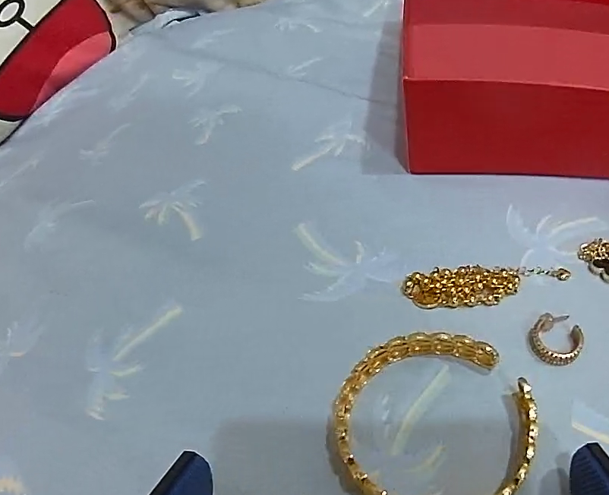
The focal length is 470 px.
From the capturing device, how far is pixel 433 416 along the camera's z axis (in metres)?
0.12

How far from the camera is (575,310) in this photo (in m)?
0.14

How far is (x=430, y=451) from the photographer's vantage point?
115 mm

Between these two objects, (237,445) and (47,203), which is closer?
(237,445)

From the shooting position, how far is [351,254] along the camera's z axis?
0.18 m

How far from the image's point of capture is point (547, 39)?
1.058 ft

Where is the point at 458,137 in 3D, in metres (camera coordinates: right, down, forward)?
(0.065, -0.050, 0.192)

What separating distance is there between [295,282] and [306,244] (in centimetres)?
2.1

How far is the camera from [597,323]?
5.24 inches

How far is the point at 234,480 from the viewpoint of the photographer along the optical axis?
0.396ft

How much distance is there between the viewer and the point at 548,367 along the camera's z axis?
0.12 m

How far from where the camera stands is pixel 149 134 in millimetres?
307

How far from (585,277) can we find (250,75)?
27.7 cm

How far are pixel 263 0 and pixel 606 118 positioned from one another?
1.557 feet

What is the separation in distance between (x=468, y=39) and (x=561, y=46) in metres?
0.08

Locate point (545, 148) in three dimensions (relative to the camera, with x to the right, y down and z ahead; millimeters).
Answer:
(104, -47, 185)

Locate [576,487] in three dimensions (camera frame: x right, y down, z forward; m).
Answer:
(0.066, 0.058, 0.089)

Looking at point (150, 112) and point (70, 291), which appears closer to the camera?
point (70, 291)

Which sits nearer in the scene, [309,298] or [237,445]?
[237,445]

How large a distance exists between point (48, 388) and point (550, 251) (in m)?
0.20

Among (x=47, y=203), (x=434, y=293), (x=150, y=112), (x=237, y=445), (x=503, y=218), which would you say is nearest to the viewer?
(x=237, y=445)

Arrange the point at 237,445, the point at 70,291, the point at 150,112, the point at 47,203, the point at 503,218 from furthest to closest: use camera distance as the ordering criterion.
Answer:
the point at 150,112, the point at 47,203, the point at 70,291, the point at 503,218, the point at 237,445
